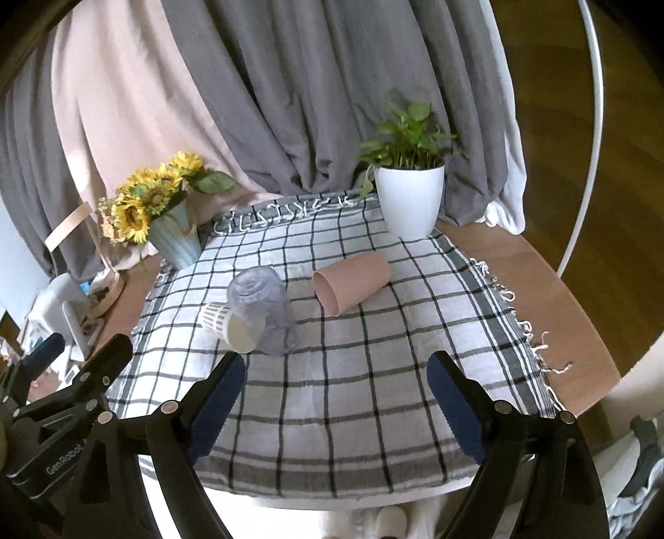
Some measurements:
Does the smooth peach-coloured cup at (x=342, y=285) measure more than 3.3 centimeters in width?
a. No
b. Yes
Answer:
b.
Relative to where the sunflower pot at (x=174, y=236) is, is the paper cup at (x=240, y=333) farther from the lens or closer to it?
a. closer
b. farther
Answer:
a.
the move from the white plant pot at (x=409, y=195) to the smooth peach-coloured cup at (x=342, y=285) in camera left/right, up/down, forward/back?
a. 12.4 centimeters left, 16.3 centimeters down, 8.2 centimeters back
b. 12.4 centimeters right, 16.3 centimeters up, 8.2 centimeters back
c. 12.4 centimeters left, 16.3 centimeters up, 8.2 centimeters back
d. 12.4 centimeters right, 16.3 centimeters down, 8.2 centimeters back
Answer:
a.
